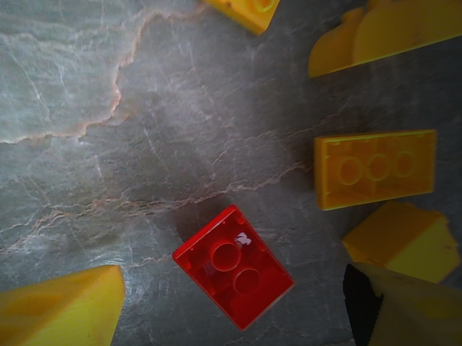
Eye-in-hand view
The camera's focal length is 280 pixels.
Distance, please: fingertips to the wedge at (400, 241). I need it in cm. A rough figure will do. 9 cm
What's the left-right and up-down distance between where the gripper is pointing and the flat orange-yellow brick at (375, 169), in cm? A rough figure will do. 7 cm right, then 1 cm up
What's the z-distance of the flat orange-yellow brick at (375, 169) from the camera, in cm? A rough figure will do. 14 cm
